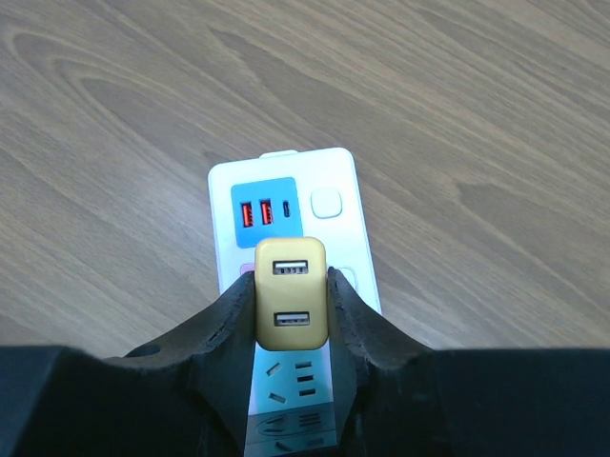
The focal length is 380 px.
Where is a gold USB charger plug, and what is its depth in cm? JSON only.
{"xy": [291, 264], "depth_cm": 13.7}
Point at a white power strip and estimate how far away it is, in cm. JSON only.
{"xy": [287, 192], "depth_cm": 19.6}
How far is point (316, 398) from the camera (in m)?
0.177
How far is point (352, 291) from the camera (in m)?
0.118
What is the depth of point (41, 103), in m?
0.235
